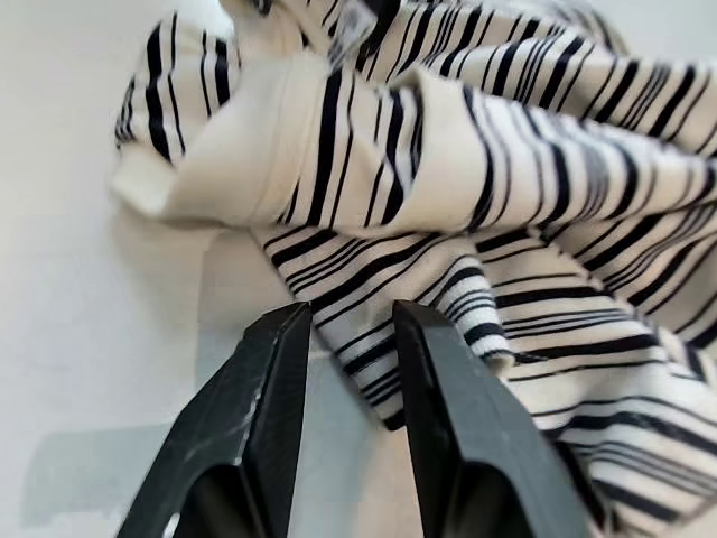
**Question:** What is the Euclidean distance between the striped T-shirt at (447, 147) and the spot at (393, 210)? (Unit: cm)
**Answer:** 2.2 centimetres

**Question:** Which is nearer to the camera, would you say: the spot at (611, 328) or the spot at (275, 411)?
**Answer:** The spot at (275, 411)

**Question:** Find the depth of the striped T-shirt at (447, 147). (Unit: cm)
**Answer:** 9.2 centimetres

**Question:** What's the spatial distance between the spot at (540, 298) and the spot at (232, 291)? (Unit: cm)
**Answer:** 9.2 centimetres

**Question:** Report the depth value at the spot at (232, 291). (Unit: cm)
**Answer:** 10.5 centimetres

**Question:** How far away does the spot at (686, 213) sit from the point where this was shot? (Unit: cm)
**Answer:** 9.7 centimetres

